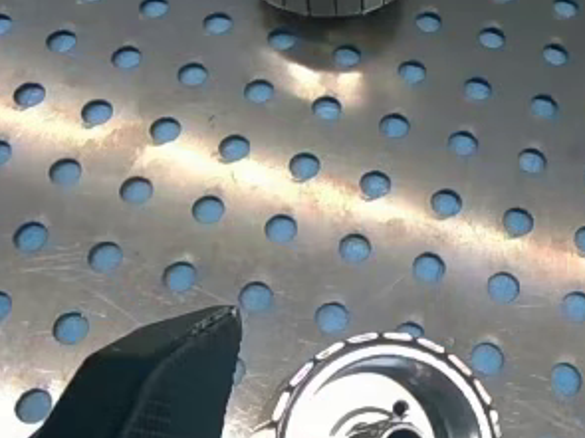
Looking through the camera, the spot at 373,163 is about 18.5 centimeters away.
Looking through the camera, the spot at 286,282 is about 17.0 centimeters away.
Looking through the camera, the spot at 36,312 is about 16.9 centimeters away.
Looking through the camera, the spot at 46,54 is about 20.1 centimeters away.
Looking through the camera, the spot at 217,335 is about 9.7 centimeters away.
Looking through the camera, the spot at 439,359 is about 13.6 centimeters away.
